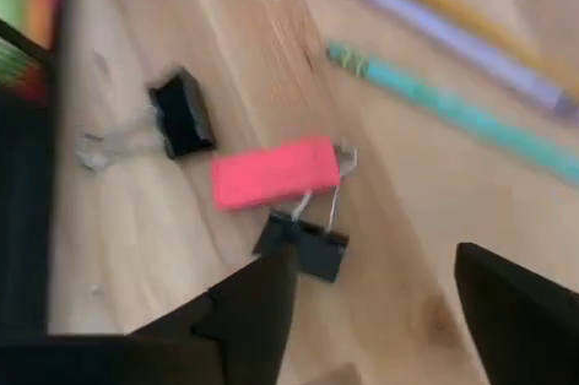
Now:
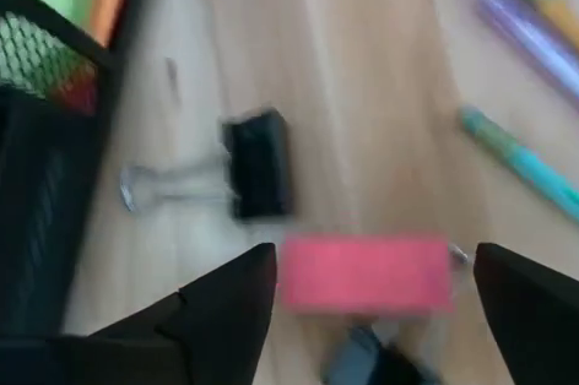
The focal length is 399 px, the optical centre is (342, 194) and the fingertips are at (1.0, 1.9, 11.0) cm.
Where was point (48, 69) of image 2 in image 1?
[3, 70]
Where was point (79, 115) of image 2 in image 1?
[34, 103]
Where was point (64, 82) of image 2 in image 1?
[17, 80]
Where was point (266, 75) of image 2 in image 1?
[173, 47]
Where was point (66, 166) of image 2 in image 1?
[30, 147]
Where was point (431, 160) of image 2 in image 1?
[312, 86]
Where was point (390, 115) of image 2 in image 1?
[275, 61]
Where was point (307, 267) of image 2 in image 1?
[228, 176]
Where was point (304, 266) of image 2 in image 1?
[227, 176]
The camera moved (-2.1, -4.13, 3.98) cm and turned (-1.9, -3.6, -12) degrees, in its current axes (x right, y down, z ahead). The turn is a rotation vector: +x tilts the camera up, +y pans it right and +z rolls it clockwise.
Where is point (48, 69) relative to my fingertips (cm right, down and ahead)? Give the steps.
Match in image 1: (3, 70)
Lens distortion: small
With the camera's turn undone = (3, 70) rotated by (1.9, 3.6, 12) degrees = (72, -2)
Shift in y = -2 - 69 = -71 px
Pixels from centre = -2 - 194 = -196 px
Depth = (focal length * move down - pixels from centre * move ahead) / shift = (399 * (-4.13) - (-196) * 3.98) / (-71) = (-1647.87 - (-780.08)) / (-71) = -867.79 / (-71) = 12.2 cm
Right of the camera = (x - centre x) * depth / focal length = (48 - 342) * 12.2 / 399 = -9.0 cm
Down from the camera = (y - centre y) * depth / focal length = (69 - 194) * 12.2 / 399 = -3.8 cm
From the fingertips = (right, down, depth) - fingertips = (-9.0, -3.8, 12.2) - (1.0, 1.9, 11.0) = (-10.0, -5.7, 1.2) cm
Would the fingertips close on that exact spot? no
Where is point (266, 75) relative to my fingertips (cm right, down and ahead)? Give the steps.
Match in image 1: (173, 47)
Lens distortion: small
With the camera's turn undone = (173, 47) rotated by (1.9, 3.6, 12) degrees = (235, 6)
Shift in y = 6 - 75 = -69 px
Pixels from centre = 6 - 194 = -188 px
Depth = (focal length * move down - pixels from centre * move ahead) / shift = (399 * (-4.13) - (-188) * 3.98) / (-69) = (-1647.87 - (-748.24)) / (-69) = -899.63 / (-69) = 13.0 cm
Right of the camera = (x - centre x) * depth / focal length = (266 - 342) * 13.0 / 399 = -2.5 cm
Down from the camera = (y - centre y) * depth / focal length = (75 - 194) * 13.0 / 399 = -3.9 cm
From the fingertips = (right, down, depth) - fingertips = (-2.5, -3.9, 13.0) - (1.0, 1.9, 11.0) = (-3.5, -5.8, 2.0) cm
Would the fingertips close on that exact spot? no
